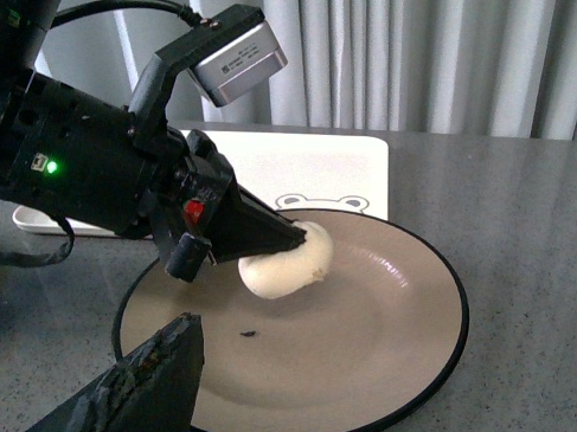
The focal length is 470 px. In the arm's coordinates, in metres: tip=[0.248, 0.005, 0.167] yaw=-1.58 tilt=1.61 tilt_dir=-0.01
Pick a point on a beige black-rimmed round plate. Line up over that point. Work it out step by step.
Beige black-rimmed round plate: at (324, 365)
Where the gripper would land: below the image
Error right in the image ≈ -0.028 m
Error up in the image ≈ 0.147 m
Image right, in the arm's axes = (cos(yaw), sin(yaw)) = (cos(-1.58), sin(-1.58)) = (-0.009, -1.000)
Image up, in the arm's axes = (-sin(yaw), cos(yaw)) = (1.000, -0.009)
Move = error right * image right + error up * image up = -0.028 * (-0.009, -1.000) + 0.147 * (1.000, -0.009) = (0.147, 0.027) m
Target = tip + move = (0.248, 0.005) + (0.147, 0.027) = (0.395, 0.032) m
Length of the move = sqrt(0.147^2 + 0.027^2) = 0.149 m
Lined up before the move (within 0.02 m)? 0.149 >= 0.02, so no
